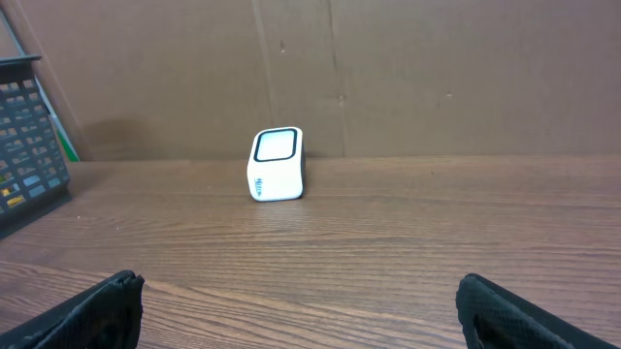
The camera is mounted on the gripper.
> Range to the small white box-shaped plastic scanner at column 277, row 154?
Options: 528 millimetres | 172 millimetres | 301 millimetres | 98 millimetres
528 millimetres
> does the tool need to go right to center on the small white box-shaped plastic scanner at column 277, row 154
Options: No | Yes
No
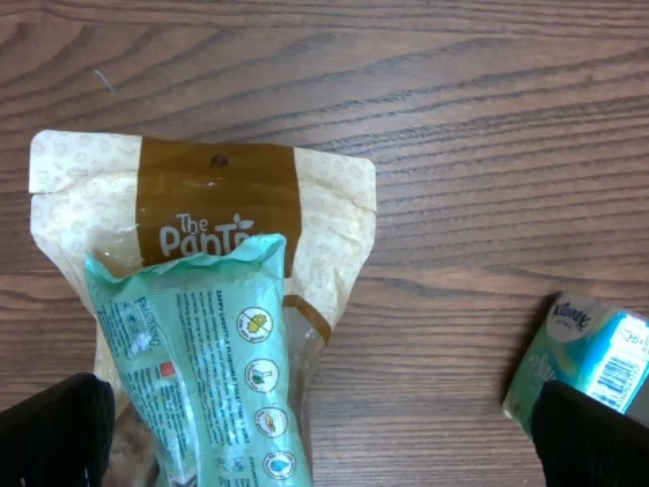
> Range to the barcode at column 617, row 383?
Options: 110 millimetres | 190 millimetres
190 millimetres
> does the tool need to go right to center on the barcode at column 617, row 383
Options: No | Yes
Yes
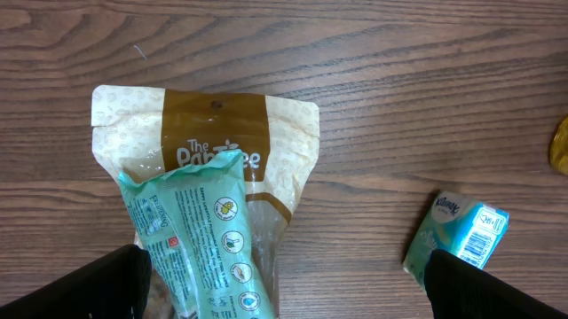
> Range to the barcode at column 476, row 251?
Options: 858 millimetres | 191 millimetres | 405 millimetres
191 millimetres
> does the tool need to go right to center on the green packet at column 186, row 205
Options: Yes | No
No
